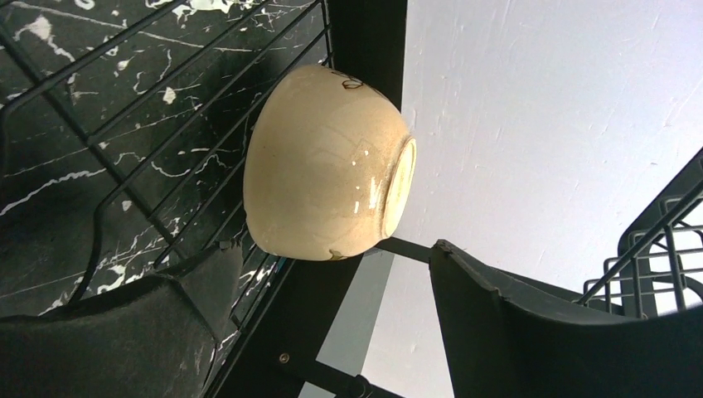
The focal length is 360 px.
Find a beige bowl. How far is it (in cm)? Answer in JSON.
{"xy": [330, 157], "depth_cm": 16.4}
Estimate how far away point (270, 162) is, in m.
0.167
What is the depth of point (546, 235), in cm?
43.0
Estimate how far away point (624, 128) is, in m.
0.343
